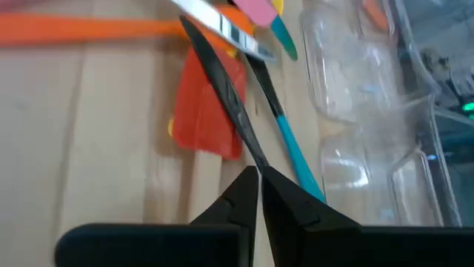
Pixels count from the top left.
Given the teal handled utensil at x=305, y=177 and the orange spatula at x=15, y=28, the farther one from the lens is the teal handled utensil.
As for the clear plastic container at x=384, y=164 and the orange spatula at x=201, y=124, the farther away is the clear plastic container.
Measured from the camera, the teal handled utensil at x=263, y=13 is 9.1 inches away.
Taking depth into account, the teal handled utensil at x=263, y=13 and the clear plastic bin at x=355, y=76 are 6.7 inches apart.
